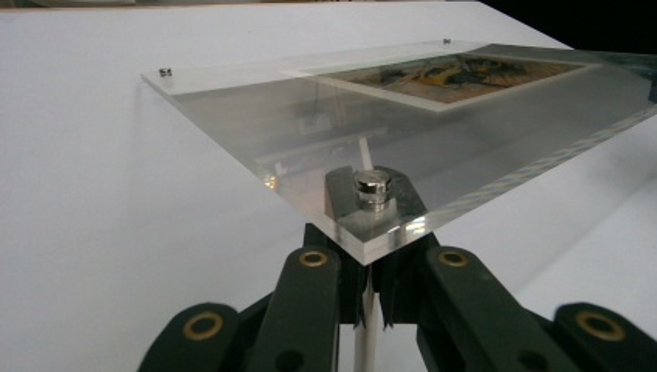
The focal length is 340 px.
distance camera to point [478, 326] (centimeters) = 5
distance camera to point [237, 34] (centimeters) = 32
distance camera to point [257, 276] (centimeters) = 16
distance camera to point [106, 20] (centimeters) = 30
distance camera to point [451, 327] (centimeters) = 6
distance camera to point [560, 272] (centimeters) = 19
